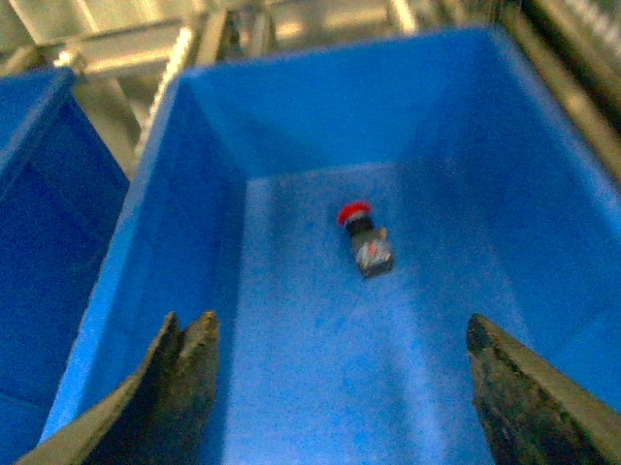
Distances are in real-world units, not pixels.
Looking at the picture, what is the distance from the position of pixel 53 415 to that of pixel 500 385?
0.228 meters

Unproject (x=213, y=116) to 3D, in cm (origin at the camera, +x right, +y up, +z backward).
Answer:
(-11.8, 14.7, -46.9)

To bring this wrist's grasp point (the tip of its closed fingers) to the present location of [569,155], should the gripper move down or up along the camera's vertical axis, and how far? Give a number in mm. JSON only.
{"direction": "up", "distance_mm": 83}

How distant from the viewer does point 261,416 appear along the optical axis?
34.9 cm

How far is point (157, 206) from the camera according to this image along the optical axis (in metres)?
0.329

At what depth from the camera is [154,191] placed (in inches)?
13.02

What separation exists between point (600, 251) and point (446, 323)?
156mm

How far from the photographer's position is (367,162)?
51.8 centimetres

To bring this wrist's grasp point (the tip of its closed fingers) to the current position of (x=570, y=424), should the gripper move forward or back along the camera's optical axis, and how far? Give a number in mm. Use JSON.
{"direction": "back", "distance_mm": 36}

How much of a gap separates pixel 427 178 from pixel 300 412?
32.4 centimetres

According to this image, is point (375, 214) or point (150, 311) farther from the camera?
point (375, 214)

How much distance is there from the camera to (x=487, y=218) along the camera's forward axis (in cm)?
43.1

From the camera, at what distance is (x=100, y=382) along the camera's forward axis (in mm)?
224

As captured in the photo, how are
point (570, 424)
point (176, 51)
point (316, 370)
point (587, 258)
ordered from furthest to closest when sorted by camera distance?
1. point (176, 51)
2. point (316, 370)
3. point (587, 258)
4. point (570, 424)

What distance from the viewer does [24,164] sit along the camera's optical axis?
1.135ft

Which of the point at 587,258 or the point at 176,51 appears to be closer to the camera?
the point at 587,258

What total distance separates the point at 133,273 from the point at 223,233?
0.198m

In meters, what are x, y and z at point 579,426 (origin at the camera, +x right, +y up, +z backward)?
(0.044, -0.031, -0.063)

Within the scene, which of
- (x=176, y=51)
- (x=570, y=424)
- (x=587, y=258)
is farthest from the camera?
(x=176, y=51)

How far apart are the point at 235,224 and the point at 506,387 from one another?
0.437 m

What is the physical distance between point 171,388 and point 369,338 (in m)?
0.327

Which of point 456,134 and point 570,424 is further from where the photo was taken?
point 456,134

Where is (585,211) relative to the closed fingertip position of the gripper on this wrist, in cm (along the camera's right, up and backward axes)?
(18.2, 4.0, -16.5)

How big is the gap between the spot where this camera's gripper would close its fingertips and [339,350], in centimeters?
29.2

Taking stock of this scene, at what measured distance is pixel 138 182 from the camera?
326 mm

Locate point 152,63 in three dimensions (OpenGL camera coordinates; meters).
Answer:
(-0.342, 0.378, -0.831)

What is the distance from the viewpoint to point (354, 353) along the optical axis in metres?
0.374
